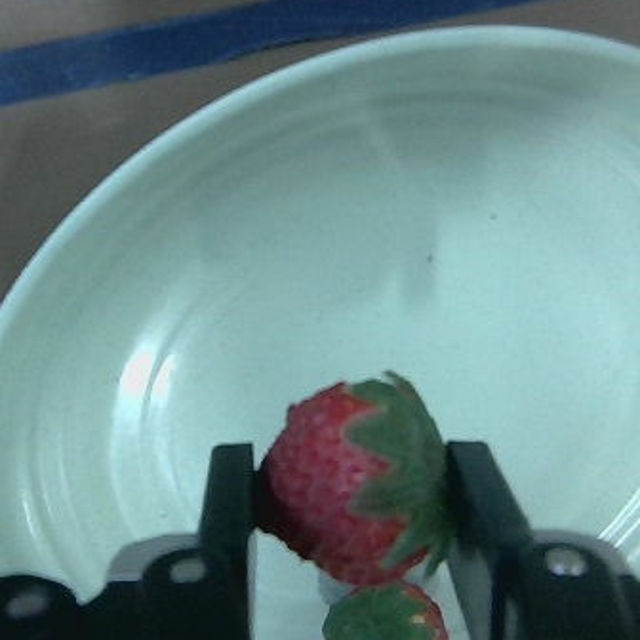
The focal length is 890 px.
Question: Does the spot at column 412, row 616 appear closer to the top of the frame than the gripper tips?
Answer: No.

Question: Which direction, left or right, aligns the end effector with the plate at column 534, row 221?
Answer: It's right for the plate at column 534, row 221.

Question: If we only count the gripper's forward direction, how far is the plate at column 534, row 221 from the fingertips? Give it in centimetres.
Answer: 4.0 centimetres more.

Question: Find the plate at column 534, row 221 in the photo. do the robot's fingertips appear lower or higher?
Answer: The robot's fingertips are lower in the photo.

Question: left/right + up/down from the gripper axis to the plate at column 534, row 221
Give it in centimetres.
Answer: The gripper should go 3.9 centimetres right and 4.3 centimetres up.

